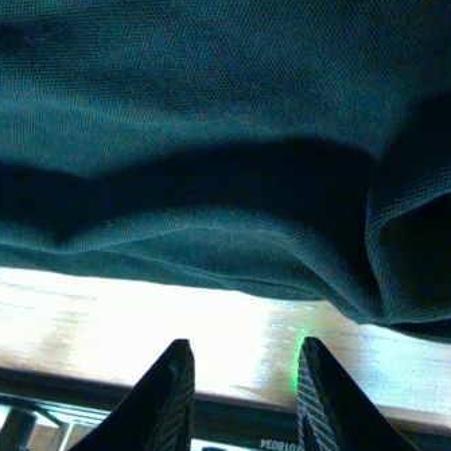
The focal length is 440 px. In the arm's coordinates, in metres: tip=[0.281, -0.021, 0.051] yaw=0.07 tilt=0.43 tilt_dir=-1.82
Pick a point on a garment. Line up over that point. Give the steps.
Garment: pixel (252, 133)
Spot straight below the gripper: (270, 215)
Offset right in the image ≈ -0.008 m
Offset up in the image ≈ 0.015 m
Image right, in the arm's axes = (cos(yaw), sin(yaw)) = (cos(0.07), sin(0.07)) = (0.998, 0.070)
Image up, in the arm's axes = (-sin(yaw), cos(yaw)) = (-0.070, 0.998)
Move = offset right × image right + offset up × image up = -0.008 × (0.998, 0.070) + 0.015 × (-0.070, 0.998) = (-0.009, 0.014) m
Target = tip + move = (0.281, -0.021) + (-0.009, 0.014) = (0.272, -0.007) m
Distance to move = √((-0.009)² + 0.014²) = 0.017 m
Lined up to begin with (within 0.02 m)? 0.017 < 0.02, so yes
